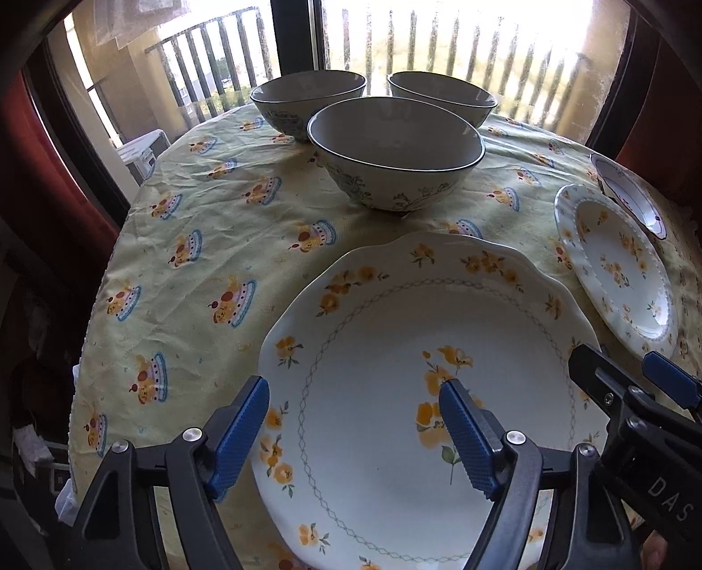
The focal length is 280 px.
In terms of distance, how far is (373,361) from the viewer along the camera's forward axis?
155 millimetres

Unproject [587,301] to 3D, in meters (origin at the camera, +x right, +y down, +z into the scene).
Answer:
(0.209, 0.009, 0.176)

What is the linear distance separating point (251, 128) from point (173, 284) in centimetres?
25.5

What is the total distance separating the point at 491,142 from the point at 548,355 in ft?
0.942

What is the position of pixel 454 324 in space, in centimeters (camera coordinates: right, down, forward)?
(6.6, 2.5, 16.5)

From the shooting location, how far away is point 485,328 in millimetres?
162

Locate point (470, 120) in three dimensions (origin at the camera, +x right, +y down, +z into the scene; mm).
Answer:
(122, -174, 230)

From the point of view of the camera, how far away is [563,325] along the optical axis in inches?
5.48

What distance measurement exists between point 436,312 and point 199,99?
247.5 cm

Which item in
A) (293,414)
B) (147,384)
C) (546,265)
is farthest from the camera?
(546,265)

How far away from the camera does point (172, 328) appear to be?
17.2 cm

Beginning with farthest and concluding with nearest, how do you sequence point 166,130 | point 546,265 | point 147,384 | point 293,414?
point 166,130 → point 546,265 → point 147,384 → point 293,414

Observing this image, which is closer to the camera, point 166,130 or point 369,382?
point 369,382

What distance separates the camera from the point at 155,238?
0.715 ft

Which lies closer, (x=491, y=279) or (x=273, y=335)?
(x=273, y=335)

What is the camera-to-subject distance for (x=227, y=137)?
12.19 inches

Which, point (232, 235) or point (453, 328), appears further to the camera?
point (232, 235)

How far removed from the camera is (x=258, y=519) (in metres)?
0.108

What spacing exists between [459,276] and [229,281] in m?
0.161

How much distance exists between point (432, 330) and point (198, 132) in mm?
398

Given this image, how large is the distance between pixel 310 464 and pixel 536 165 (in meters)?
0.402

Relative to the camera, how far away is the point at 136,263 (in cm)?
20.2

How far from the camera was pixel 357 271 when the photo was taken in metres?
0.156
